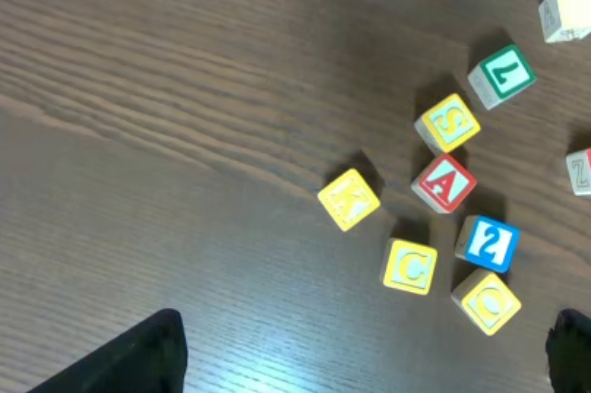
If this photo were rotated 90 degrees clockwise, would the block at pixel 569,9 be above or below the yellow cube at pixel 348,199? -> Below.
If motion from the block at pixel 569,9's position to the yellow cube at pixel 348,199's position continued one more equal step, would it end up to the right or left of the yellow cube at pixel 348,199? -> Left.
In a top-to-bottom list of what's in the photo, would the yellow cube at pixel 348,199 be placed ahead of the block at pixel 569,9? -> No.
